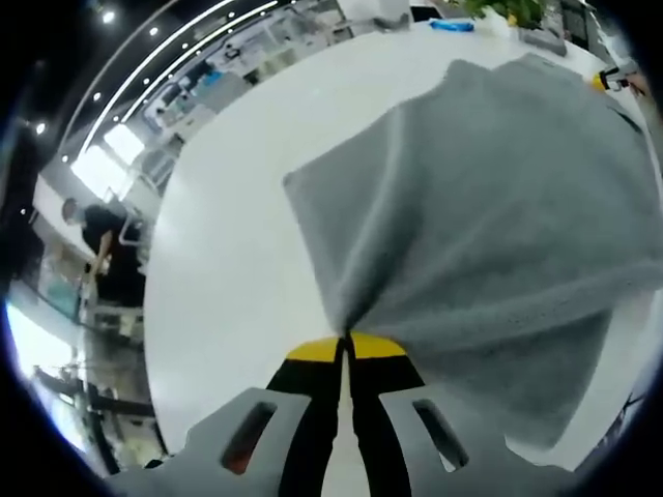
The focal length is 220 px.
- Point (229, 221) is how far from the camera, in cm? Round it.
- 25 centimetres
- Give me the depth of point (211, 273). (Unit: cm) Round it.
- 22 centimetres
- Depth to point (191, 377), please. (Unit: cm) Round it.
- 16 centimetres
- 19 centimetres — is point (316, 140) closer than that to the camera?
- no
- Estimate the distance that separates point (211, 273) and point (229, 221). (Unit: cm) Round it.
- 7 centimetres
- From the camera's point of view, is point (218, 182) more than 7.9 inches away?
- yes
